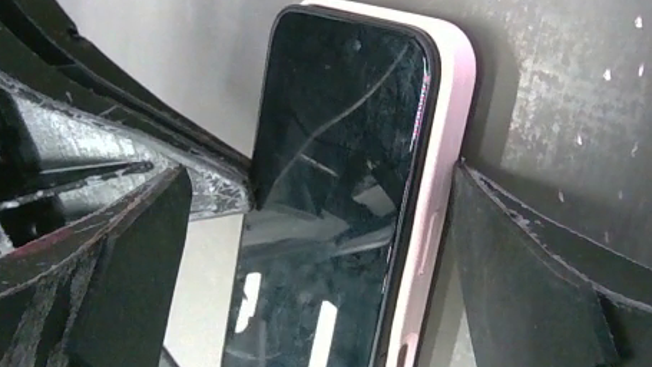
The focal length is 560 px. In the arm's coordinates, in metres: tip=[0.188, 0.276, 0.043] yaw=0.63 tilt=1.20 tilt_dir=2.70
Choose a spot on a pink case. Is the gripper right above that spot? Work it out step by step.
Pink case: pixel (456, 55)
Spot straight below the gripper: (352, 178)
Offset right in the image ~ 0.031 m
Offset up in the image ~ 0.031 m
Image right, in the arm's axes = (cos(yaw), sin(yaw)) = (cos(0.63), sin(0.63)) = (0.808, 0.589)
Image up, in the arm's axes = (-sin(yaw), cos(yaw)) = (-0.589, 0.808)
Move = offset right * image right + offset up * image up = 0.031 * (0.808, 0.589) + 0.031 * (-0.589, 0.808) = (0.007, 0.043) m
New position = tip + move = (0.188, 0.276) + (0.007, 0.043) = (0.195, 0.319) m
Distance to move = sqrt(0.007**2 + 0.043**2) = 0.044 m
Lined up (within 0.02 m)? 0.044 >= 0.02, so no
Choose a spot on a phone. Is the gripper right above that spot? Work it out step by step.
Phone: pixel (367, 83)
Spot straight below the gripper: (352, 178)
Offset right in the image ~ 0.007 m
Offset up in the image ~ 0.026 m
Image right, in the arm's axes = (cos(yaw), sin(yaw)) = (cos(0.63), sin(0.63)) = (0.808, 0.589)
Image up, in the arm's axes = (-sin(yaw), cos(yaw)) = (-0.589, 0.808)
Move = offset right * image right + offset up * image up = 0.007 * (0.808, 0.589) + 0.026 * (-0.589, 0.808) = (-0.010, 0.025) m
New position = tip + move = (0.188, 0.276) + (-0.010, 0.025) = (0.178, 0.301) m
Distance to move = sqrt((-0.010)**2 + 0.025**2) = 0.027 m
Lined up (within 0.02 m)? 0.027 >= 0.02, so no
